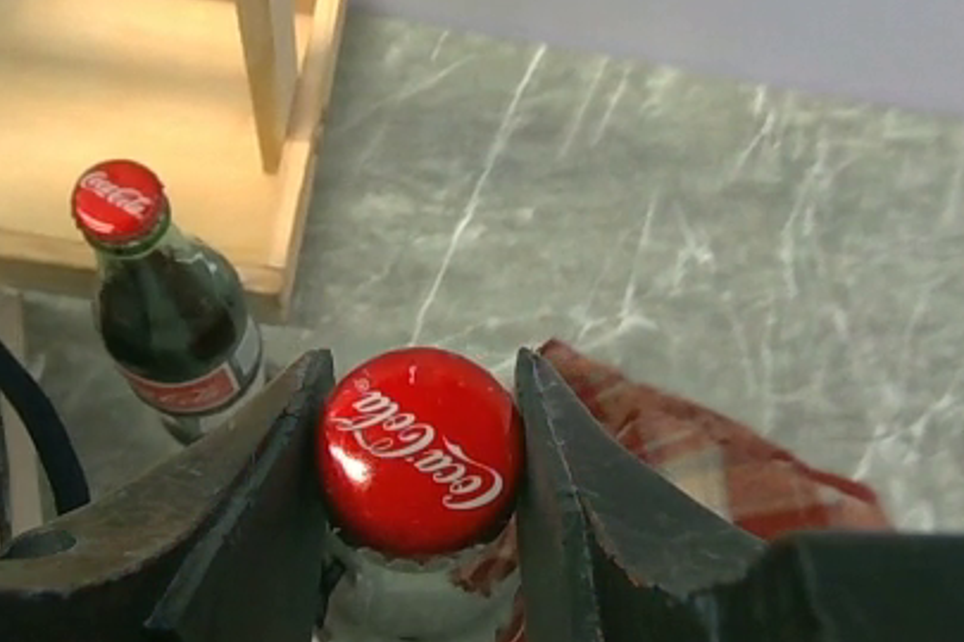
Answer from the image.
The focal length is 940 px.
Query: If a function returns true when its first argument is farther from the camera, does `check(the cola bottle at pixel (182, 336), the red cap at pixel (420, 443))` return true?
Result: yes
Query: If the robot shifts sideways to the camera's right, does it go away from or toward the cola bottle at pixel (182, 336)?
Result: away from
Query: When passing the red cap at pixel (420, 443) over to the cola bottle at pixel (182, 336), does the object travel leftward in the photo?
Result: yes
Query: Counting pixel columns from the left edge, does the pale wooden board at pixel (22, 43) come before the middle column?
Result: yes
